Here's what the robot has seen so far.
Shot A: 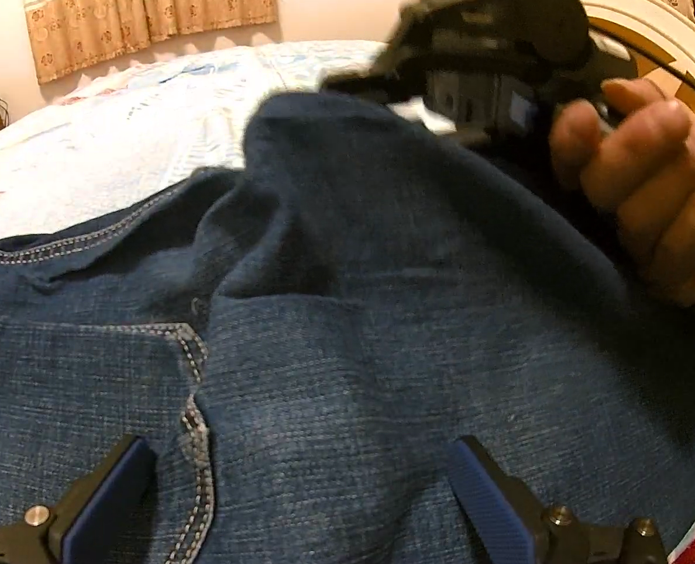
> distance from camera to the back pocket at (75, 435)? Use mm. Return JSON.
{"result_mm": 85}
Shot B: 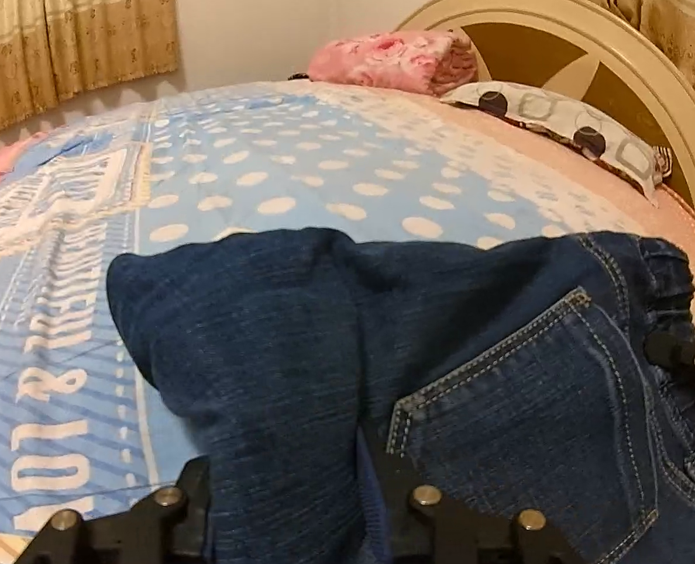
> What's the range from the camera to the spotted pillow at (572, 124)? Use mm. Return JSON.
{"result_mm": 697}
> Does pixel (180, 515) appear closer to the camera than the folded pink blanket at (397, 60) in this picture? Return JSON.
{"result": true}
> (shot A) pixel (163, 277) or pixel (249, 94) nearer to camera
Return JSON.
{"result": "pixel (163, 277)"}
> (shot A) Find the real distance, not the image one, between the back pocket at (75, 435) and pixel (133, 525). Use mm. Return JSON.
{"result_mm": 37}
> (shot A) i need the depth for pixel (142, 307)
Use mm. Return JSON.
{"result_mm": 120}
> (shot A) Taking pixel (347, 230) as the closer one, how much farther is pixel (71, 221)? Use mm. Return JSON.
{"result_mm": 47}
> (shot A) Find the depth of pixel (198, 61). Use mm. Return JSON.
{"result_mm": 738}
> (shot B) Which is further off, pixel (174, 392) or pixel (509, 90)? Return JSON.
{"result": "pixel (509, 90)"}
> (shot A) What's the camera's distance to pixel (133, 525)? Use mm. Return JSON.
{"result_mm": 72}
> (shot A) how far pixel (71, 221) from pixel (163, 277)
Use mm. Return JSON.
{"result_mm": 122}
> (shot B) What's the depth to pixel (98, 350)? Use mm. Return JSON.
{"result_mm": 156}
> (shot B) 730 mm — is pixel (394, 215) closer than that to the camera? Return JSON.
{"result": true}
